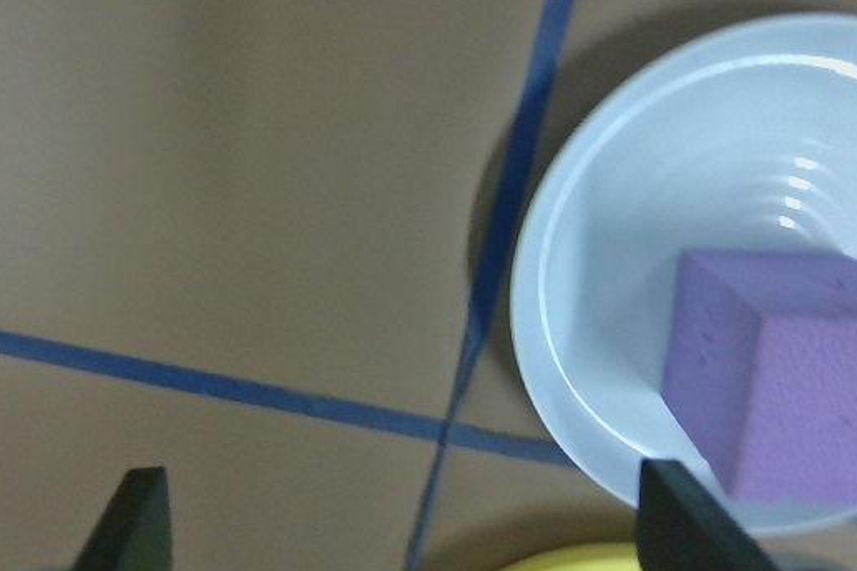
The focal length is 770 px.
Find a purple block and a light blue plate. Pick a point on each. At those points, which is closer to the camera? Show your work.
Purple block: pixel (766, 362), depth ≈ 22.3 cm
Light blue plate: pixel (733, 145), depth ≈ 26.6 cm
Comparison: 22.3 < 26.6
Answer: purple block
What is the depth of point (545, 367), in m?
0.28
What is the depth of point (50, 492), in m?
0.32
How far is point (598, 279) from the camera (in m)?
0.28
